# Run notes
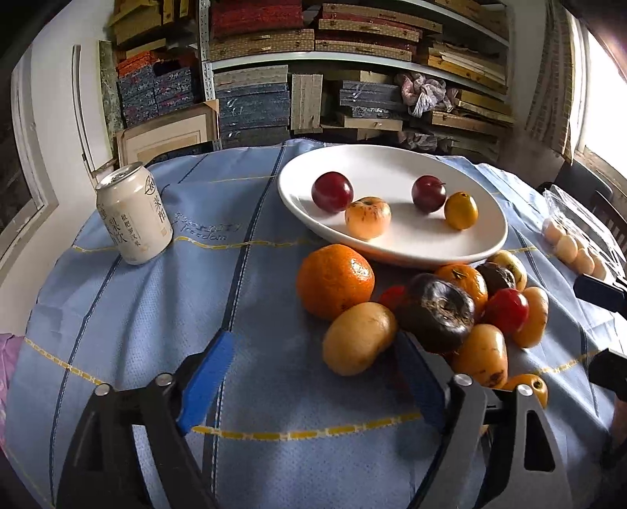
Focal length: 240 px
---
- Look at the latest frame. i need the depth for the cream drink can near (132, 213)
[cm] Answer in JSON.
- {"estimate_cm": 16.0}
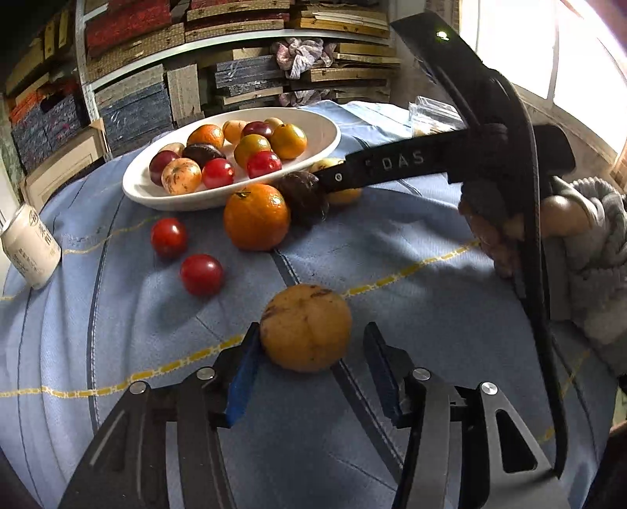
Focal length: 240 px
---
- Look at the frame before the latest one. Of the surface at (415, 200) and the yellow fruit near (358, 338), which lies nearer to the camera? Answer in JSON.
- {"estimate": "yellow fruit near (358, 338)"}
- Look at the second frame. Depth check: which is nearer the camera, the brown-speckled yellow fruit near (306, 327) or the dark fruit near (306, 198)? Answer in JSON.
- {"estimate": "brown-speckled yellow fruit"}
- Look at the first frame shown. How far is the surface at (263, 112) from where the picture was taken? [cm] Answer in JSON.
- {"estimate_cm": 107.4}
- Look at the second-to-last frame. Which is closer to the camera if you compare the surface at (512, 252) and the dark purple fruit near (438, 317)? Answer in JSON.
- {"estimate": "dark purple fruit near (438, 317)"}
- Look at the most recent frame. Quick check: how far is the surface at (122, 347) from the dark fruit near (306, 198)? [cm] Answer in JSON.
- {"estimate_cm": 16.0}
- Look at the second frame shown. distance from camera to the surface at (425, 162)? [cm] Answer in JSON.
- {"estimate_cm": 9.6}
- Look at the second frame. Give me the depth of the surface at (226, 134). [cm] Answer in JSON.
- {"estimate_cm": 24.3}
